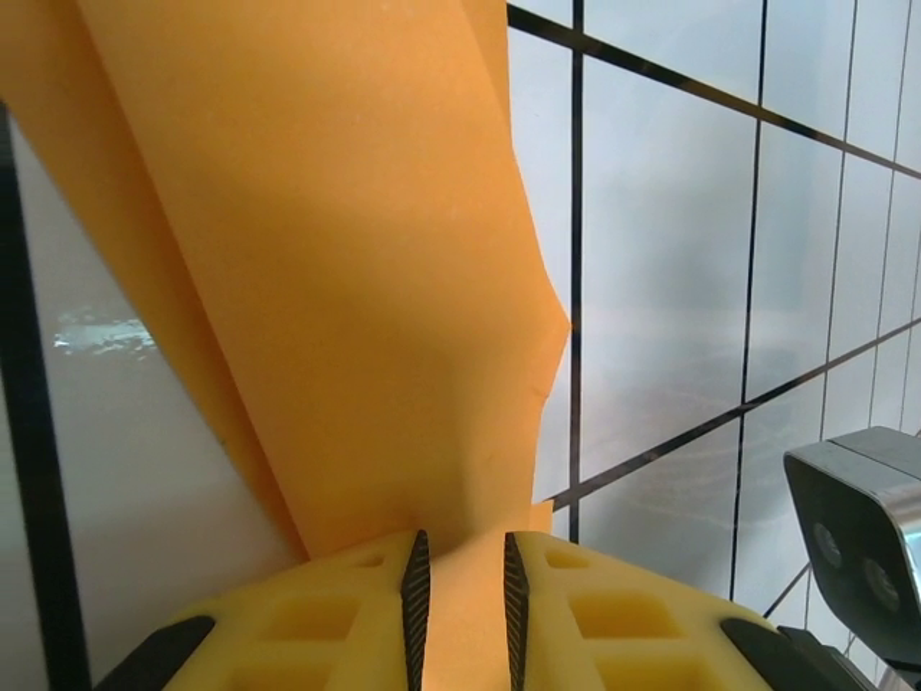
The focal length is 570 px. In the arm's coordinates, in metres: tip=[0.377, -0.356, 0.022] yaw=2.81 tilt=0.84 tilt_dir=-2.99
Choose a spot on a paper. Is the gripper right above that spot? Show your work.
Paper: pixel (361, 288)
Where the gripper would land: (434, 541)
Error right in the image ~ -0.014 m
Error up in the image ~ 0.044 m
Image right, in the arm's axes = (cos(yaw), sin(yaw)) = (cos(2.81), sin(2.81)) = (-0.946, 0.326)
Image up, in the arm's axes = (-sin(yaw), cos(yaw)) = (-0.326, -0.946)
Move = error right * image right + error up * image up = -0.014 * (-0.946, 0.326) + 0.044 * (-0.326, -0.946) = (-0.001, -0.046) m
Target = tip + move = (0.377, -0.356) + (-0.001, -0.046) = (0.376, -0.402) m
Distance to move = sqrt((-0.001)**2 + (-0.046)**2) = 0.046 m
Lined up (within 0.02 m)? 0.046 >= 0.02, so no
